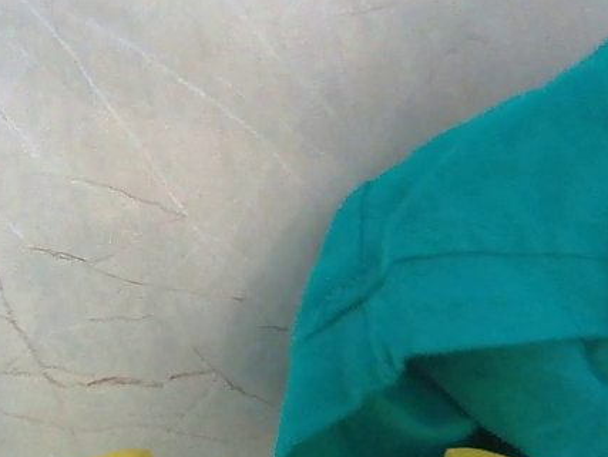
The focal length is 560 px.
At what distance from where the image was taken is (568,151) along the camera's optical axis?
0.331 ft

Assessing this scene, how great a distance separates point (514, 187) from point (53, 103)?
0.308ft

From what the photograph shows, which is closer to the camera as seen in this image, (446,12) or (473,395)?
(473,395)

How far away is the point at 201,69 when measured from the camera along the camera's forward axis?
130 mm

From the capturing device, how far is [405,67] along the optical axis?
0.487 ft

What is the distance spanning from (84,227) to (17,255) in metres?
0.014

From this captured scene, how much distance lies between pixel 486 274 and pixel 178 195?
6.8 cm

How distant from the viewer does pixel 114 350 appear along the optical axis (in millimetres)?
119

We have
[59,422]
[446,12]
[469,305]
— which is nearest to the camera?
[469,305]

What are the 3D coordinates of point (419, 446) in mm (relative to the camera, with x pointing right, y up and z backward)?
(23, -44, -111)

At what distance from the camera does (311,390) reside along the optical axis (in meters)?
0.098

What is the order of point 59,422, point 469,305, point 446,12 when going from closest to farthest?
1. point 469,305
2. point 59,422
3. point 446,12

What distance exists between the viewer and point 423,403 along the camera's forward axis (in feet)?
0.368

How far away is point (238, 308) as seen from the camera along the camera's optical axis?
0.129 meters

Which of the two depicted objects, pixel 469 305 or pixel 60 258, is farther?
pixel 60 258

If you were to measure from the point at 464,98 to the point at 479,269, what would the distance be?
7.3cm

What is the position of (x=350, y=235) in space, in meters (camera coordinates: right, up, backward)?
(0.009, -0.002, -0.113)

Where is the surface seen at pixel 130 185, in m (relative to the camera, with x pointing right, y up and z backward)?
(-0.038, 0.009, -0.123)

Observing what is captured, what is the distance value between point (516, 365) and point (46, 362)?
95 millimetres

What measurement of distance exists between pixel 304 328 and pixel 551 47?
0.118 meters

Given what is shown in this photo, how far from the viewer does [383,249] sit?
0.328 feet

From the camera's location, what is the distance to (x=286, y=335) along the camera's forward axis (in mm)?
133
